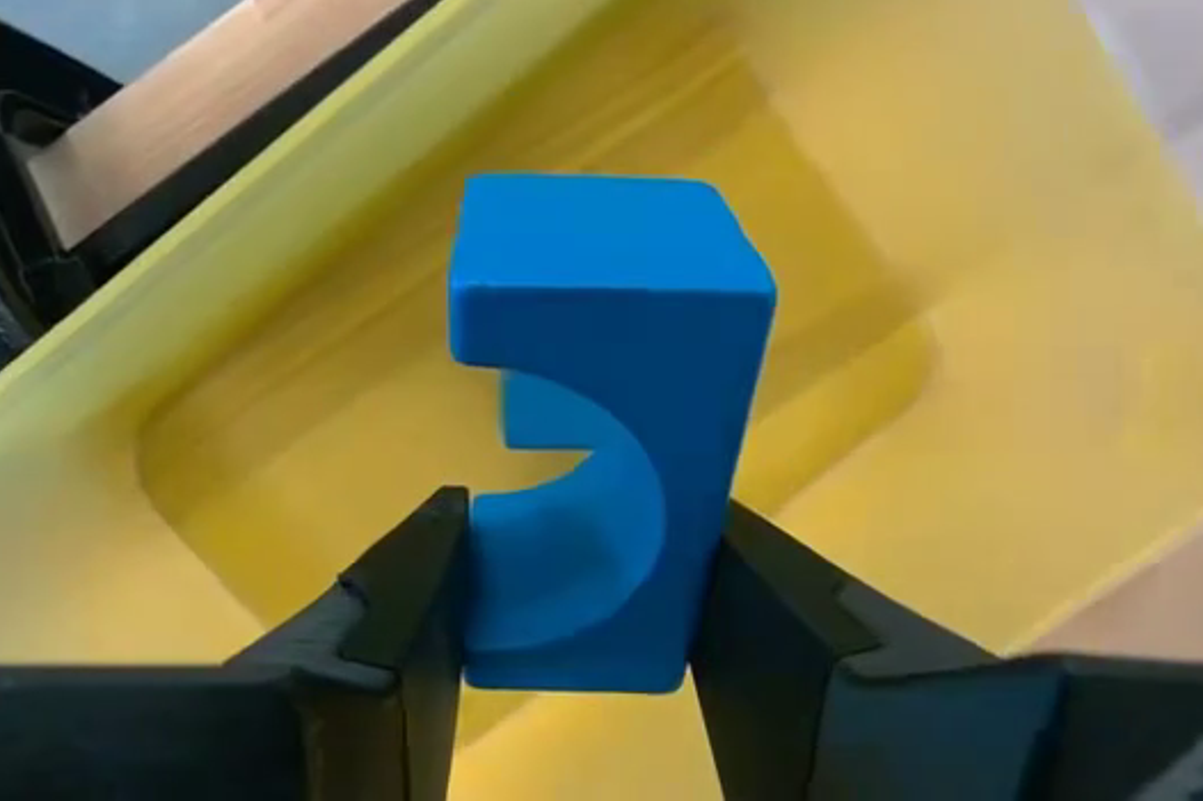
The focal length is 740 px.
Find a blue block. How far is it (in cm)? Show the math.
Location: (604, 493)
Opposite edges: (603, 689), (613, 178)
Apparent size = √((613 - 603)² + (689 - 178)²) = 511 px
Actual size ≈ 6.4 cm
Distance = focal length · actual size / apparent size = 740 · 6.4 / 511 = 9.3 cm
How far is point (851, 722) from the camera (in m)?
0.06
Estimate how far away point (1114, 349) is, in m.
0.17
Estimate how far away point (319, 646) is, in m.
0.06
